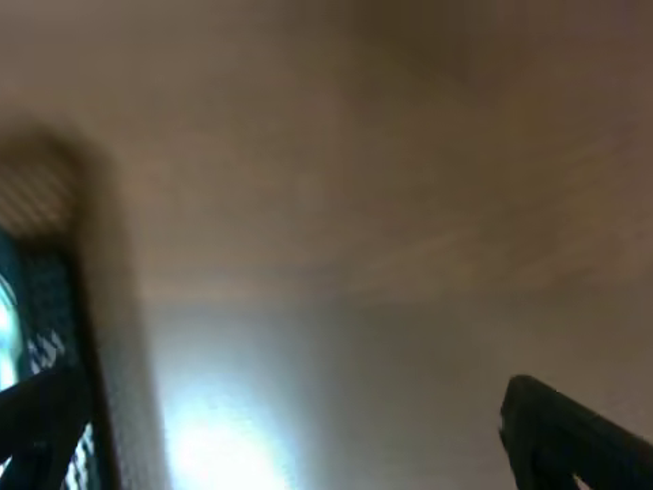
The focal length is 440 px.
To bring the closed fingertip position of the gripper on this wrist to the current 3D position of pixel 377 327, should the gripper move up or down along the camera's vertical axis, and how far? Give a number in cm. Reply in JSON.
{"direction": "down", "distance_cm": 2.4}

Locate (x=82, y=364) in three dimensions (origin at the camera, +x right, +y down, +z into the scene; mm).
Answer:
(-175, 86, 303)

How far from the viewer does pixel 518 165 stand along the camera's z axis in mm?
319

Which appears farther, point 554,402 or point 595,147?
point 595,147

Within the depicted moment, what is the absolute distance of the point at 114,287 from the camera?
31.1cm

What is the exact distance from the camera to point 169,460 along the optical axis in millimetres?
318

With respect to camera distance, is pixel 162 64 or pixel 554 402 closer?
pixel 554 402

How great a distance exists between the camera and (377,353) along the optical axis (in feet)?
1.052

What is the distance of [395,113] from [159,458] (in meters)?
0.303

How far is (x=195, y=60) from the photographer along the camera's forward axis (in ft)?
1.003

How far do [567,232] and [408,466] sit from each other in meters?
0.202

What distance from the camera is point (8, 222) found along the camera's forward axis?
30.5 centimetres

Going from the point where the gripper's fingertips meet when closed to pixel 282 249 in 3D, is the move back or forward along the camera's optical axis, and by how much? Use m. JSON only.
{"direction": "forward", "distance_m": 0.220}

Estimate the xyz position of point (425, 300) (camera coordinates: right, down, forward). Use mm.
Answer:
(69, 39, 320)

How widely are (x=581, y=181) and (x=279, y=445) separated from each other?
11.23 inches

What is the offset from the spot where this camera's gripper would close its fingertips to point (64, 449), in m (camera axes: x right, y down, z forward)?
(-0.046, 0.007, -0.009)

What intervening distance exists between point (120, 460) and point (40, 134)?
0.814 feet

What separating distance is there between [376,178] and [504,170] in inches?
3.52

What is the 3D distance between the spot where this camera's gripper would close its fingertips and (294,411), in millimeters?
242

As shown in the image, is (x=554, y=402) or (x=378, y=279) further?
(x=378, y=279)

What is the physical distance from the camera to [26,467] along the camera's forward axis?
0.250 feet

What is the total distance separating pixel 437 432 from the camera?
0.325 meters

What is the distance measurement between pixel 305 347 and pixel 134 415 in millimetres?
137

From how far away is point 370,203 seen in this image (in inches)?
12.42

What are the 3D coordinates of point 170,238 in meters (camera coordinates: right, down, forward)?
(-0.113, -0.004, 0.311)
